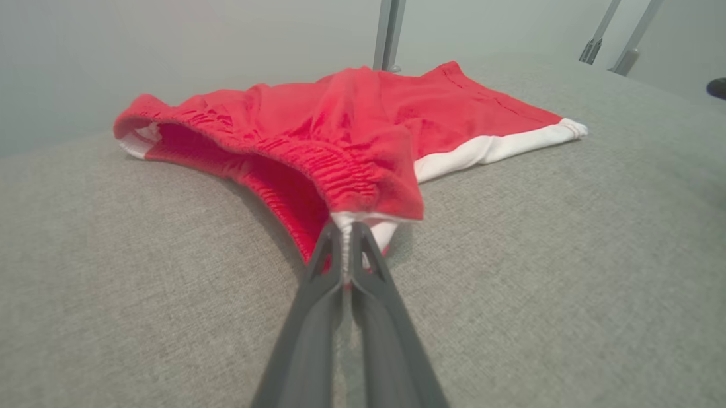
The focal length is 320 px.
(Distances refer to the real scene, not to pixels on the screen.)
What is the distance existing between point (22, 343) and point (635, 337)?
22.9 centimetres

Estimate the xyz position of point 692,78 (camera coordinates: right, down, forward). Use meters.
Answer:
(0.964, -0.369, 0.939)

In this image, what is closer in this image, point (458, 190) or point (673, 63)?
point (458, 190)

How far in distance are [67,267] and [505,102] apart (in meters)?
0.31

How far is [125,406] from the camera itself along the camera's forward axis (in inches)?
3.61

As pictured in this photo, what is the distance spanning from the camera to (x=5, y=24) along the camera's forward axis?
32.1 centimetres

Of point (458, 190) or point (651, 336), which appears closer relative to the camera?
point (651, 336)

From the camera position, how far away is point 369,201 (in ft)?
0.36

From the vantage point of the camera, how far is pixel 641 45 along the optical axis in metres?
1.02

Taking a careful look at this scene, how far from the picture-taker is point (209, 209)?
159mm

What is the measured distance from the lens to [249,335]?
0.370ft

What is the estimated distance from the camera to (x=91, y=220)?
147 millimetres

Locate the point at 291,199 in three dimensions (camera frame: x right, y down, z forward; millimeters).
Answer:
(-33, -2, 151)

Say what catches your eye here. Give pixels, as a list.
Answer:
- garment [352,148]

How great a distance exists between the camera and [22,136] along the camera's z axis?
38.5 cm

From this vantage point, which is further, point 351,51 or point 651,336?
point 351,51

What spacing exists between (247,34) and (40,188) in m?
0.41

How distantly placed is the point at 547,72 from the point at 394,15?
1.179ft
